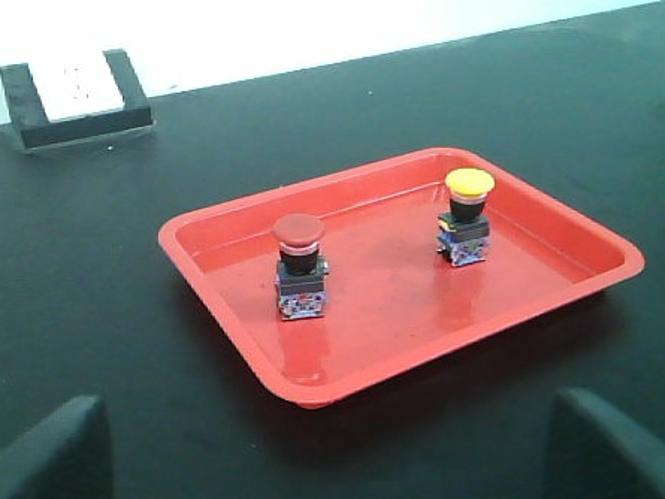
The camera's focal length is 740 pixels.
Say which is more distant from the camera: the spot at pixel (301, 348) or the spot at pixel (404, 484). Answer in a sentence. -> Seen from the camera, of the spot at pixel (301, 348) and the spot at pixel (404, 484) the further one is the spot at pixel (301, 348).
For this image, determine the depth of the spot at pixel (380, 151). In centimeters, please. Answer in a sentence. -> Seen from the camera, the spot at pixel (380, 151) lies at a depth of 82.0 cm.
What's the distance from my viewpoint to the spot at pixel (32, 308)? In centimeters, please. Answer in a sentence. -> The z-distance from the camera to the spot at pixel (32, 308) is 58.1 cm.
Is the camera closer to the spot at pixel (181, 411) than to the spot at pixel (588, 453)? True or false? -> False
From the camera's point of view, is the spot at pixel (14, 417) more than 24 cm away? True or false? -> True
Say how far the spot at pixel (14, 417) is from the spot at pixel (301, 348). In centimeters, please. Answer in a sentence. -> The distance separating the spot at pixel (14, 417) and the spot at pixel (301, 348) is roughly 19.5 cm.
